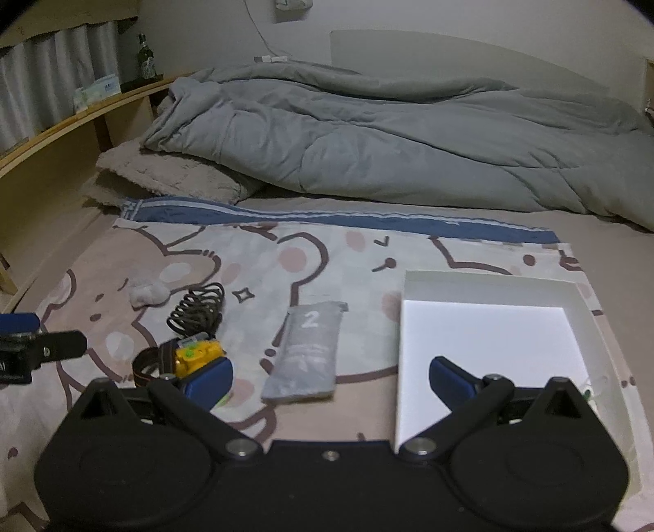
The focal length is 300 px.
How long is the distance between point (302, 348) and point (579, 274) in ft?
1.515

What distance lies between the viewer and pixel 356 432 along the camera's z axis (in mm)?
280

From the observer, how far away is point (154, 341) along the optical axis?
1.224 ft

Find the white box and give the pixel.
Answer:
[580, 303]

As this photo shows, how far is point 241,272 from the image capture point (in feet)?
1.535

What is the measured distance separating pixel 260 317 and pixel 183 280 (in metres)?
0.169

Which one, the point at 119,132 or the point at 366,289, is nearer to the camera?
the point at 366,289

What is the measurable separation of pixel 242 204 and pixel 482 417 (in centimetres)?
71.6

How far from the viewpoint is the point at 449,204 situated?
0.612 m

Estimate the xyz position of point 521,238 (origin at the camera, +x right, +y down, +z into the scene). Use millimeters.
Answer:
(352, -86, 494)

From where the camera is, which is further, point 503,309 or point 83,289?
point 83,289

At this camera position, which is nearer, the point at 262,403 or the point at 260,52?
the point at 262,403

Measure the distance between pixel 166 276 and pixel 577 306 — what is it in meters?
0.655

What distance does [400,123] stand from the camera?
0.630m

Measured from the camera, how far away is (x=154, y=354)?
316 millimetres

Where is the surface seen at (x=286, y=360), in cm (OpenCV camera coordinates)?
(-5.3, 8.4, 32.9)

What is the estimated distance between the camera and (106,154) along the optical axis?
56.3 cm

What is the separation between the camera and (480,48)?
74.3 centimetres
